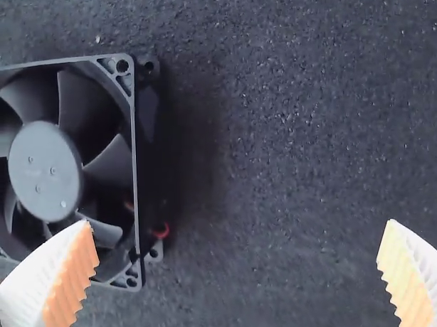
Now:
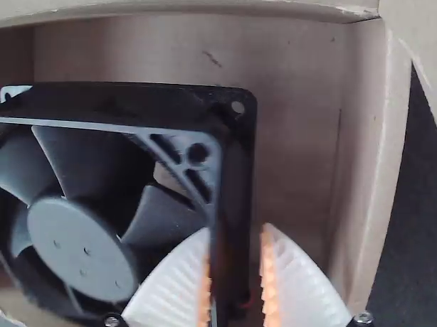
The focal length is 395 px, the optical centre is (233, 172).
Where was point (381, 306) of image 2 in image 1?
out of view
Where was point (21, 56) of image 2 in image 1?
out of view
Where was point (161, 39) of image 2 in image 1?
out of view
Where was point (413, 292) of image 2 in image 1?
out of view
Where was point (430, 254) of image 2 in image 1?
out of view
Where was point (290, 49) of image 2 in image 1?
out of view
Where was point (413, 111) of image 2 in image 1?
out of view
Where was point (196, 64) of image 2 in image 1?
out of view
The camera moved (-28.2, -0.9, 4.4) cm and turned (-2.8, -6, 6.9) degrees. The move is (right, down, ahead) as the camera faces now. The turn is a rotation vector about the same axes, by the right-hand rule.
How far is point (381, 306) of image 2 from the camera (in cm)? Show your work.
Same point in image 1: out of view, so can't triangulate
Depth ≈ 19.8 cm
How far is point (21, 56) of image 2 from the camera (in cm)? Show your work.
Same point in image 1: out of view, so can't triangulate
Depth ≈ 17.1 cm
